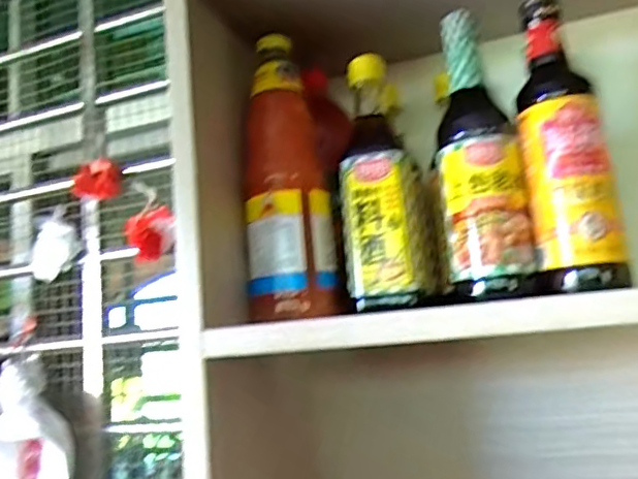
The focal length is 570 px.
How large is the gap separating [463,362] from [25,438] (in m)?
0.584

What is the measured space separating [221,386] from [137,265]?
352 millimetres

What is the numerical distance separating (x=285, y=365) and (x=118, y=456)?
35.8cm

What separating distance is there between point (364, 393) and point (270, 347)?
0.212 m

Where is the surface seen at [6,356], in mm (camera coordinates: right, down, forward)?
(-478, 179, 880)

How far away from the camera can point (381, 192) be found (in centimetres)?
49.6

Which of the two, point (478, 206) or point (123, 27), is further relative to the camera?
point (123, 27)

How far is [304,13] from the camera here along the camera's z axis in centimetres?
60.1

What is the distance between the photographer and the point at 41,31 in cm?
201.4

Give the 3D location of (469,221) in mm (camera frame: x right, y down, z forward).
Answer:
(119, -14, 457)

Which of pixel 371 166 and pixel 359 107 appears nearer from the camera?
pixel 371 166

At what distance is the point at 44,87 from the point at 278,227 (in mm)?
1606

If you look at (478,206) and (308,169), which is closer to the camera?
(478,206)

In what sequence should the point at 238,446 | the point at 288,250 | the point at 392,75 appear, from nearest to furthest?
the point at 288,250 < the point at 238,446 < the point at 392,75

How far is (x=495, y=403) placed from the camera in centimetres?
57.8

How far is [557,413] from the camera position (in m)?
0.564

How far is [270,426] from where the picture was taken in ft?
1.836

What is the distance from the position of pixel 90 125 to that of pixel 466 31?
0.694 meters

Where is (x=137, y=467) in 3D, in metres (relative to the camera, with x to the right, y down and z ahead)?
(-0.239, 0.301, 0.759)

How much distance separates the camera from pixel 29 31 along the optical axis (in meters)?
1.925

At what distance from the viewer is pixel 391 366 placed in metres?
0.579

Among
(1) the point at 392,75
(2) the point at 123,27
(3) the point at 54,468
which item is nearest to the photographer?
(1) the point at 392,75

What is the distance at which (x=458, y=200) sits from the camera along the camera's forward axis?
46.3cm
